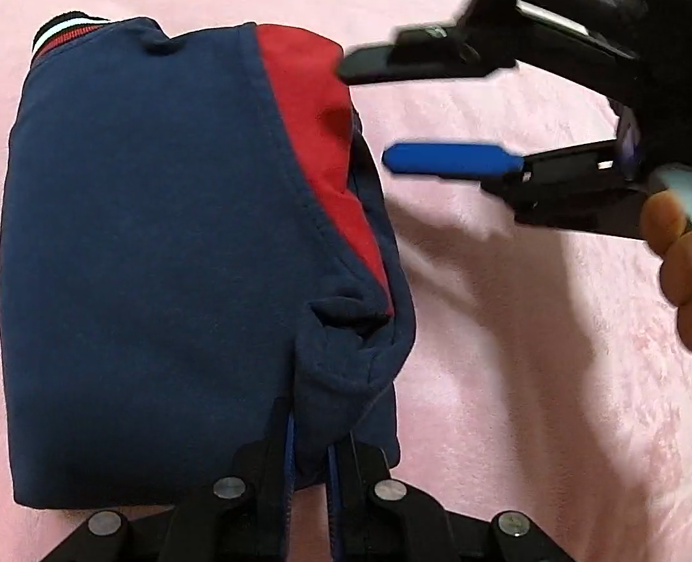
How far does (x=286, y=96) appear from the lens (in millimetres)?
149

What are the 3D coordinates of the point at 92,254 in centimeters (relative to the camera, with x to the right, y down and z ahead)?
(-8.4, -1.0, 11.5)

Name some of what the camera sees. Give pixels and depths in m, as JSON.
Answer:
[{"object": "pink bed cover", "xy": [500, 359], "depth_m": 0.187}]

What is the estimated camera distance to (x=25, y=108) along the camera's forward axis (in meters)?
0.130

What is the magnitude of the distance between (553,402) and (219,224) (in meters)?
0.185

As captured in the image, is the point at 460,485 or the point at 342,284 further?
the point at 460,485

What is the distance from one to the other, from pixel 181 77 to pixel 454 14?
11.36 inches

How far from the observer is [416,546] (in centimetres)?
5.7

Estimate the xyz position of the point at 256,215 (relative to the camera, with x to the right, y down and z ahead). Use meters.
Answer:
(-0.030, -0.023, 0.134)

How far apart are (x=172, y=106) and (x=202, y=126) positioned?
0.059 ft

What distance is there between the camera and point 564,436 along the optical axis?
18.4 cm

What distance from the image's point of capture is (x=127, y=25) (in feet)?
0.490

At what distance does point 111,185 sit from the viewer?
0.125 m

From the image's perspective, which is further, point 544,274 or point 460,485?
point 544,274

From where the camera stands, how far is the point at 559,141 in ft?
0.895

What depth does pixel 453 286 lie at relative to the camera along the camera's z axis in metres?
0.192

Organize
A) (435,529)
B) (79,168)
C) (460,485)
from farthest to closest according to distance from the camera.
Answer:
(460,485) > (79,168) > (435,529)

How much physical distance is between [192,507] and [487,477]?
0.148m
